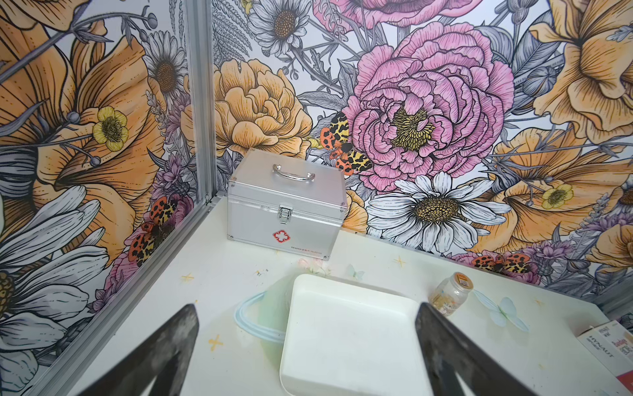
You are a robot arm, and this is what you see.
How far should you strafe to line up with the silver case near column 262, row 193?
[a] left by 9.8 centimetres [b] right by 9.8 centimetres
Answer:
a
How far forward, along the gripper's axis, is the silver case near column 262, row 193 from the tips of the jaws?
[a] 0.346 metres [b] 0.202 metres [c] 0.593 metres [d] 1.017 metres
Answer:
a
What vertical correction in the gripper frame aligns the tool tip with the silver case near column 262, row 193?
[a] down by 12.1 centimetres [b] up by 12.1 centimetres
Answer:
a
